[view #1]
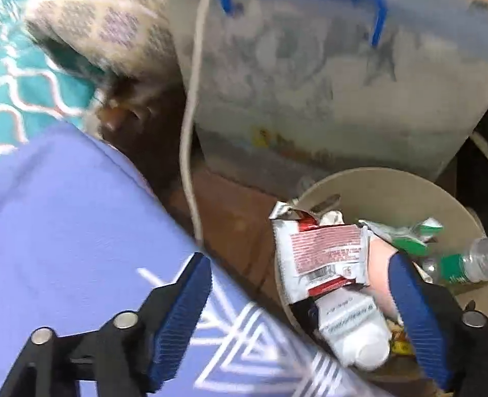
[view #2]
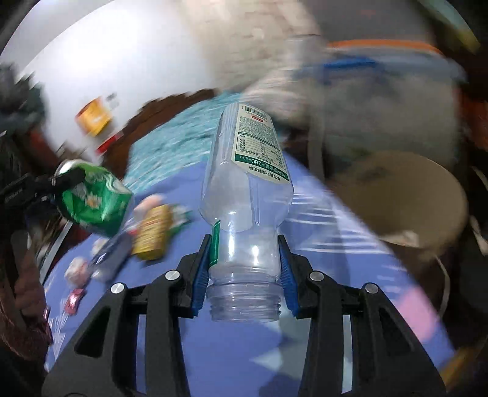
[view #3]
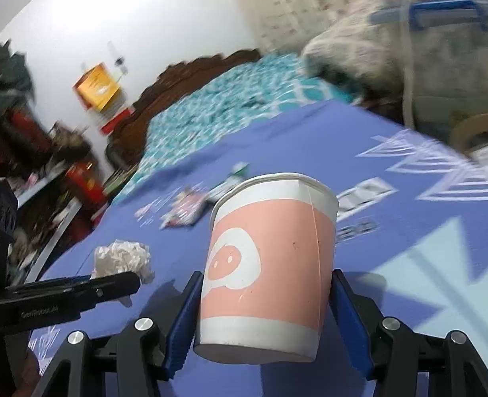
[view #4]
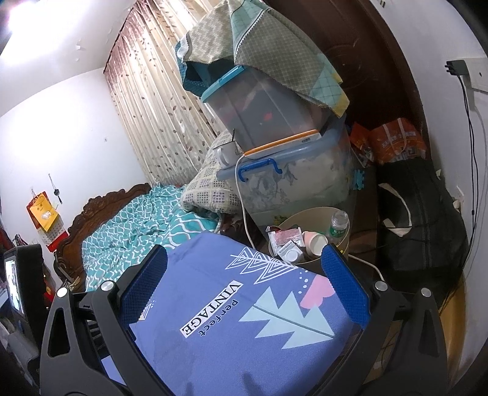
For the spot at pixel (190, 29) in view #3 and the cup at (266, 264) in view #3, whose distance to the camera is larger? The spot at pixel (190, 29) in view #3
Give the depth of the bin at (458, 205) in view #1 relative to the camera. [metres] 0.274 m
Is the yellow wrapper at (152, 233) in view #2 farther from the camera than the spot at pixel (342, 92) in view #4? No
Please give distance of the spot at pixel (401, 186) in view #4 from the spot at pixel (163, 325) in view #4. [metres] 0.962 m
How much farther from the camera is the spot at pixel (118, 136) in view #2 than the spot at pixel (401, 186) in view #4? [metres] 1.255 m
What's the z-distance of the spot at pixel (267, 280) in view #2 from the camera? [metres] 0.083 m
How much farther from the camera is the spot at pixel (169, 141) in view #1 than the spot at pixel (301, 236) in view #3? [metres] 0.423 m
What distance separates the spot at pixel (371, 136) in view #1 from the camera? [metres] 0.336 m
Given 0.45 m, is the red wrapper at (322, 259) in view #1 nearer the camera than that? Yes
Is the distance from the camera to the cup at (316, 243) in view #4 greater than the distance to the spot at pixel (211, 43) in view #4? No
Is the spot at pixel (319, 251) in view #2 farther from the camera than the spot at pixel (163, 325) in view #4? No
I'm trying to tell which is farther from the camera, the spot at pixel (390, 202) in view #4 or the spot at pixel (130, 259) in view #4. The spot at pixel (130, 259) in view #4
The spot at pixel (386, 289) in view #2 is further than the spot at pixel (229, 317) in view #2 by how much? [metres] 0.036 m
